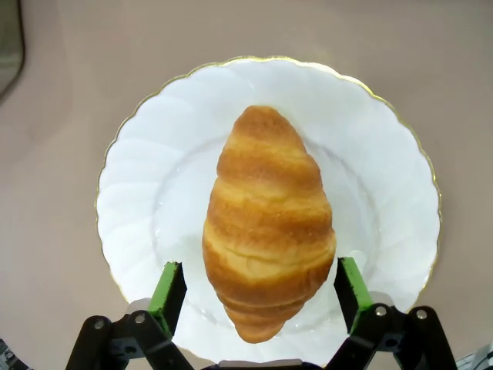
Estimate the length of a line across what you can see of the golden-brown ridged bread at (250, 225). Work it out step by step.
True size ≈ 6.2 cm
Edge pixels: (203, 232), (331, 213)
Size in the image = √((331 − 203)² + (232 − 213)²) = 129 px
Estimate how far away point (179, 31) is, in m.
0.138
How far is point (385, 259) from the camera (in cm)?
14.8
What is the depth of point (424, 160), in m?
0.124
